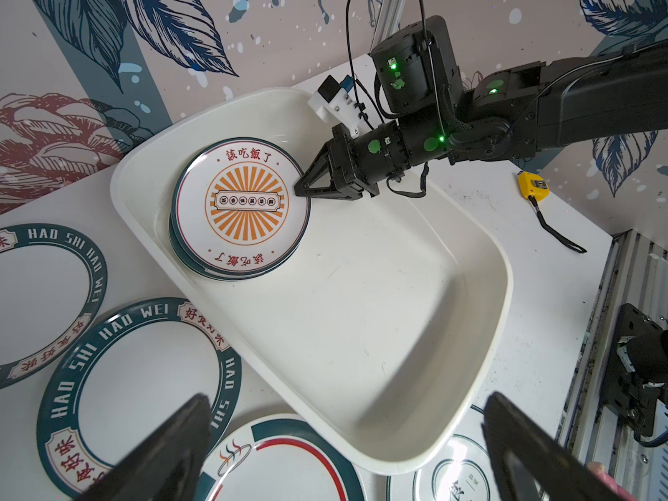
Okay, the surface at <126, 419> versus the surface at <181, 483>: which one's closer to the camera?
The nearer one is the surface at <181, 483>.

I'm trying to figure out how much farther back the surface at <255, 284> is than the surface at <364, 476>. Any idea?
8.0 cm farther.

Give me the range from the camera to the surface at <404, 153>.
Its depth is about 31.0 cm.

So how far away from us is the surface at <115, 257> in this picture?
Its depth is about 37.2 cm.

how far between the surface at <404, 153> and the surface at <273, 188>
Close to 19.4 cm.

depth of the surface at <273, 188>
About 41.0 cm from the camera.

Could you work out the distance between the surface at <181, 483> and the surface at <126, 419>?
I'd say 28.9 cm.

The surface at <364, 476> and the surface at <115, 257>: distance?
Just about 38.7 cm.

